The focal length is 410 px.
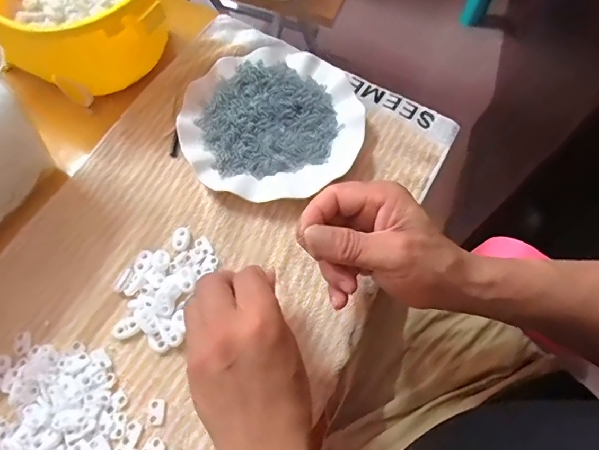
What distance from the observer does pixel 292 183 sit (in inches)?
15.70

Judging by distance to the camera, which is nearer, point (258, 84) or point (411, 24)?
point (258, 84)

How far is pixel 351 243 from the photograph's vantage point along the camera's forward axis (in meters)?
0.271

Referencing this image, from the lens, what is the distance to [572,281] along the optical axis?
0.307 meters

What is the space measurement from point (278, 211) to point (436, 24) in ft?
4.072

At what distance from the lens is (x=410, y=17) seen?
52.86 inches

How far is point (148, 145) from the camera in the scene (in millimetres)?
427

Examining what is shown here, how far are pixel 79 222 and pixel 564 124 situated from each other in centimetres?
115.9

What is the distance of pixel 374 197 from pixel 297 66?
24.0 centimetres

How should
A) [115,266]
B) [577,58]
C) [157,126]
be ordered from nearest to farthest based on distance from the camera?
1. [115,266]
2. [157,126]
3. [577,58]

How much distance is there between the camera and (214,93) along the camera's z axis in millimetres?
433

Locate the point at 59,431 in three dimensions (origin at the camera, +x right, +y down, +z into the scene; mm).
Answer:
(-179, 154, 308)

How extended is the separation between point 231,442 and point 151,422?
0.104m

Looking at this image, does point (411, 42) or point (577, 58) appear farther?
point (411, 42)

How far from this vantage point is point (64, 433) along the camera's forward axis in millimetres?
308

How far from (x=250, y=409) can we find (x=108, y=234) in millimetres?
238

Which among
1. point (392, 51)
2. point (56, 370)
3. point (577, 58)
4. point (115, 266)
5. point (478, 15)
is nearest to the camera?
point (56, 370)

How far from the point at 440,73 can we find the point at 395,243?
4.428ft

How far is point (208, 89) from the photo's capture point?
0.435 meters

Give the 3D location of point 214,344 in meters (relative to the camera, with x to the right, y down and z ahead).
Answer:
(-0.051, 0.072, 0.248)

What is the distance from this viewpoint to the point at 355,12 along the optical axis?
133.6 cm

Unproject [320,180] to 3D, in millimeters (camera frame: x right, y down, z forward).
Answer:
(21, -42, 394)

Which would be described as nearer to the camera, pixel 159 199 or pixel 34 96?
pixel 159 199
